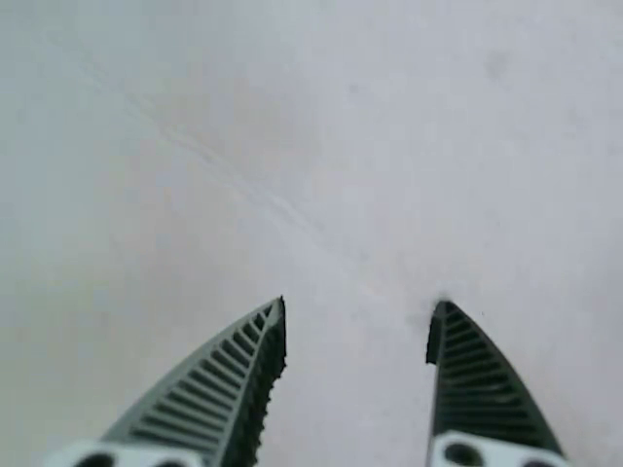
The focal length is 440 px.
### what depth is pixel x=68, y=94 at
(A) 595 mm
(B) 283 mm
B

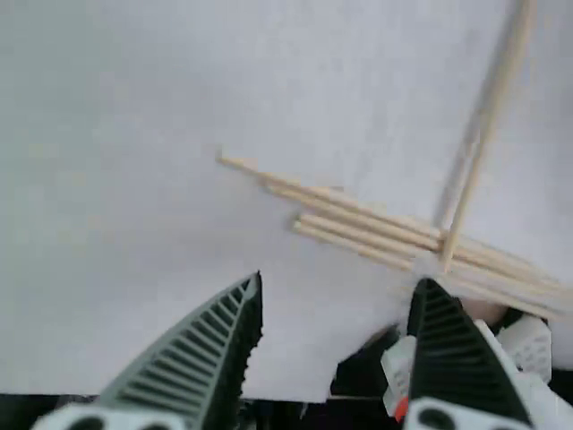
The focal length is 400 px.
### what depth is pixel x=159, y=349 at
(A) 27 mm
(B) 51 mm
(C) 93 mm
C

